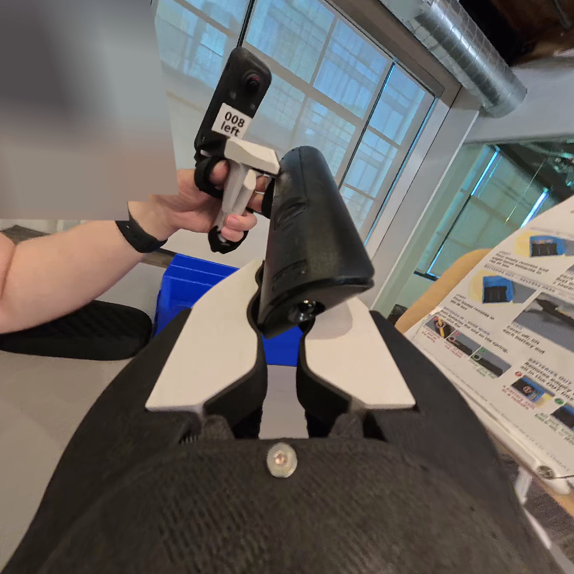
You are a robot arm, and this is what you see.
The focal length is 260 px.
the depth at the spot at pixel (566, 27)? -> 75.9in
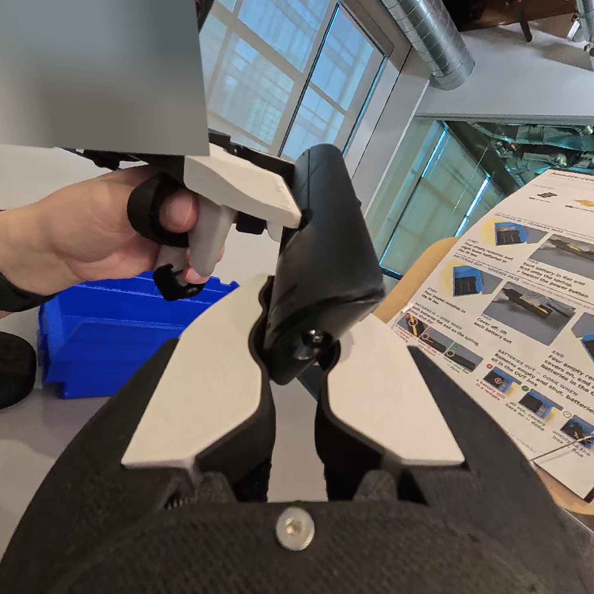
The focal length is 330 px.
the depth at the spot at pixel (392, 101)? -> 135.2in
